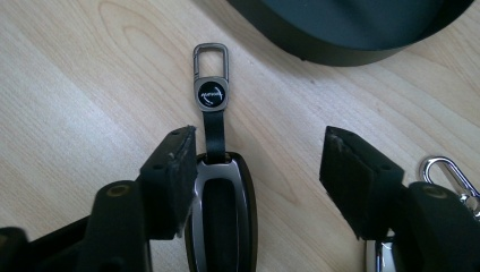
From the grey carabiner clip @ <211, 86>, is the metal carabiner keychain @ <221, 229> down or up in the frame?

down

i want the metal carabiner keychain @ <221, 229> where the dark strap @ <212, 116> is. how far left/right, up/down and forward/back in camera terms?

left by 0.006 meters / up by 0.061 meters / forward by 0.012 meters

